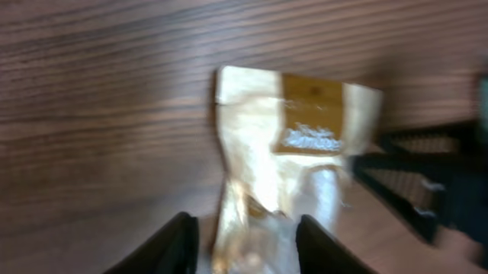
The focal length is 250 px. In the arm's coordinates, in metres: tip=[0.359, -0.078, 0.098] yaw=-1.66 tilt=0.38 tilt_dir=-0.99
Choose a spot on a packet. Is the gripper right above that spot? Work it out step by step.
Packet: pixel (297, 120)
Spot straight below the gripper: (202, 150)
Error right in the picture: about 0.069 m
Error up in the picture: about 0.025 m
Picture right, in the arm's axes = (cos(yaw), sin(yaw)) = (cos(-1.66), sin(-1.66)) = (-0.089, -0.996)
Picture up, in the arm's axes = (-sin(yaw), cos(yaw)) = (0.996, -0.089)
Move = error right * picture right + error up * picture up = 0.069 * (-0.089, -0.996) + 0.025 * (0.996, -0.089) = (0.019, -0.071) m
Goal = tip + move = (0.359, -0.078) + (0.019, -0.071) = (0.378, -0.149) m
Distance to move = sqrt(0.019^2 + (-0.071)^2) = 0.073 m
Lined up (within 0.02 m)? 0.073 >= 0.02, so no
